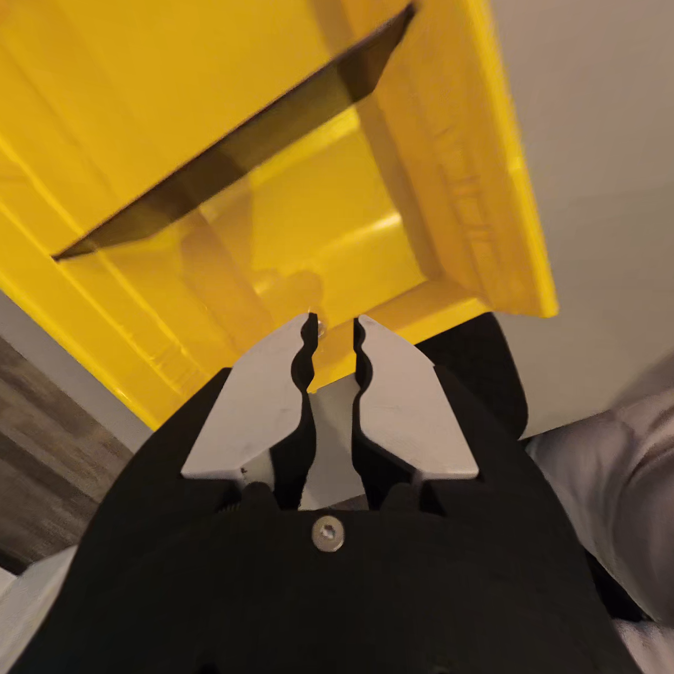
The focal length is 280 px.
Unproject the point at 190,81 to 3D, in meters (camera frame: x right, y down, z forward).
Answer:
(-0.089, -0.156, 0.173)

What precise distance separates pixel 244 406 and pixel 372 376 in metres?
0.040

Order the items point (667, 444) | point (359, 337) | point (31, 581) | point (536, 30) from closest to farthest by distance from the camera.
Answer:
point (359, 337) < point (536, 30) < point (667, 444) < point (31, 581)

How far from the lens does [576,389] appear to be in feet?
0.895

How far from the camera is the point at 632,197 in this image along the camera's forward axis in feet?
0.667

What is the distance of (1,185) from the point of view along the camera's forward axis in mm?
135

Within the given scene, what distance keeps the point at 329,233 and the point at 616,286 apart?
0.237 metres

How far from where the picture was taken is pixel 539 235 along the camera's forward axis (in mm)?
117

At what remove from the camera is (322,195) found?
0.655 ft

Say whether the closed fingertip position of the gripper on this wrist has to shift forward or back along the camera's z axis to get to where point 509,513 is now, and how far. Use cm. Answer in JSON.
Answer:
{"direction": "back", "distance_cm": 8.8}

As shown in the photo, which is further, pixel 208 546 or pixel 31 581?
pixel 31 581

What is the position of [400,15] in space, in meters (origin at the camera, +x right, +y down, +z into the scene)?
(0.024, -0.122, 0.107)

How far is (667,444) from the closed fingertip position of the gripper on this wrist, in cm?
40.1

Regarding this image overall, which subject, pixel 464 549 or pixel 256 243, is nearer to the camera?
pixel 464 549

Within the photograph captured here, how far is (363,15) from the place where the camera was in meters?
0.144

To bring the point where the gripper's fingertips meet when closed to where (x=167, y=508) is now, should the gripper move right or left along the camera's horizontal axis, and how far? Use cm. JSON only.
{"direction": "left", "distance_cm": 3.4}

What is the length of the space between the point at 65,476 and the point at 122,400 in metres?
1.810

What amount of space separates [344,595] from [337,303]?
0.201 metres

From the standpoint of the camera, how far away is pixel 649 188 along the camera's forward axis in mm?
201

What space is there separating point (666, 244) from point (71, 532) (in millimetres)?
2432

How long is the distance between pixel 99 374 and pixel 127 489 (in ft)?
0.361

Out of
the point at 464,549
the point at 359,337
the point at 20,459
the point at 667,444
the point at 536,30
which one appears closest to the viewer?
the point at 464,549

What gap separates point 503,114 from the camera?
100mm

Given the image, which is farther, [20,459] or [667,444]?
[20,459]

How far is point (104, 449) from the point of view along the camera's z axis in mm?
1281

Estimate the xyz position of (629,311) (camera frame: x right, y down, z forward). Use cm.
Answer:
(24.8, -2.2, 23.9)

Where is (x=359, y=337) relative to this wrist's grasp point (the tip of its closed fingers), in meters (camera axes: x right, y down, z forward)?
(0.010, 0.009, -0.026)
